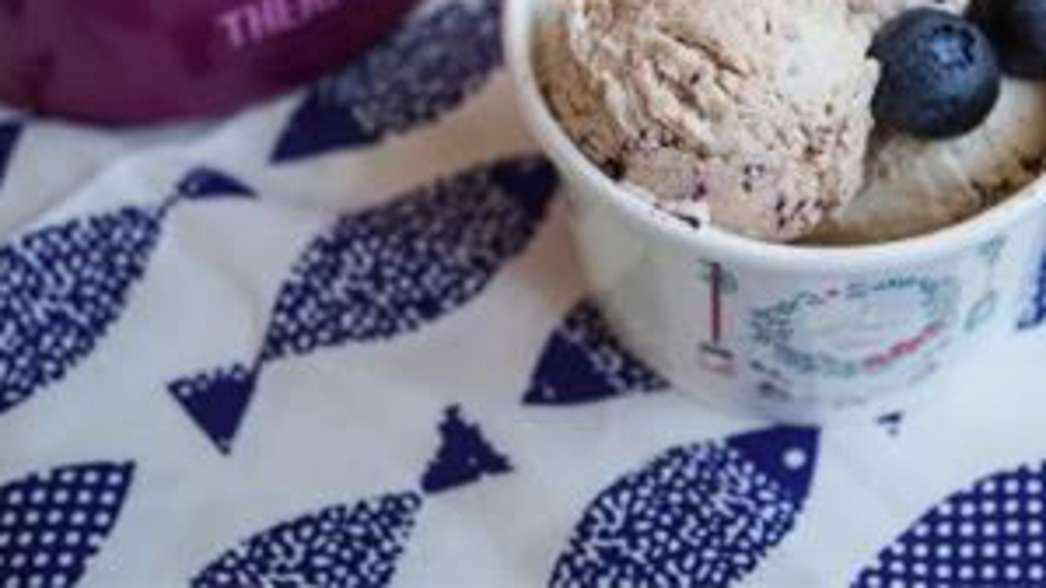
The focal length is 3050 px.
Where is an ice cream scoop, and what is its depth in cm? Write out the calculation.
Position in the image: (715, 82)
Opposite edges: (561, 8), (865, 155)
Span in pixels = √((865 − 561)² + (155 − 8)²) = 338 px
Real span ≈ 4.8 cm
Depth = focal length × real span / span in pixels = 3050 × 4.8 / 338 = 43.3 cm
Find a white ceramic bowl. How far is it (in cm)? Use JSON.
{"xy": [757, 285], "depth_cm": 43.5}
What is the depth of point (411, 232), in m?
0.50
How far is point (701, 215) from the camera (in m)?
0.43
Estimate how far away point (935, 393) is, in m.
0.47
